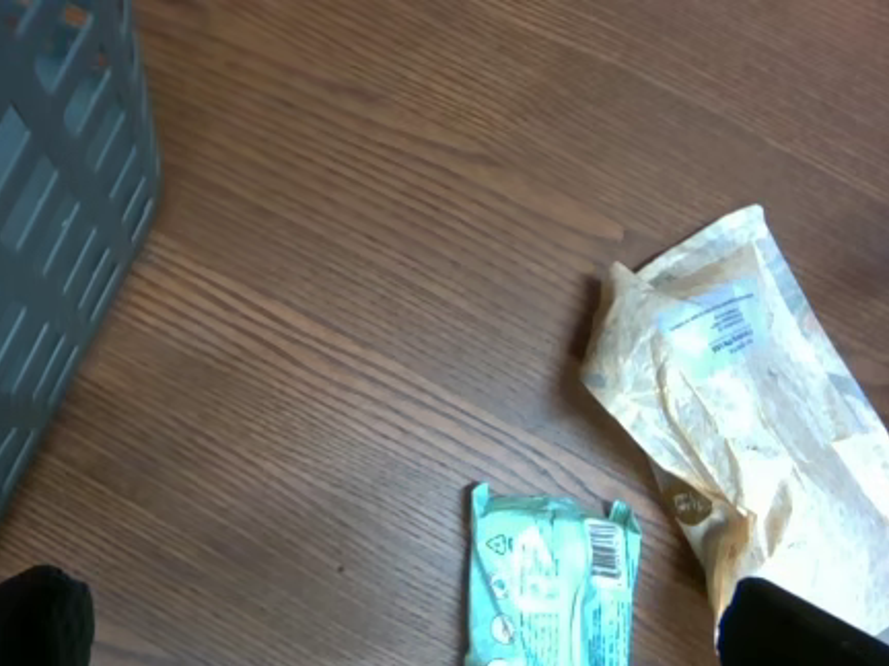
**If the teal packet near 552,568 were moved across to the opposite side of the gripper, which way would it go in the image, left or right?**
left

**If the robot's rightward approach in the camera view was meant to end in line with the teal packet near 552,568, which error did it make, overshot or stopped short?**
stopped short

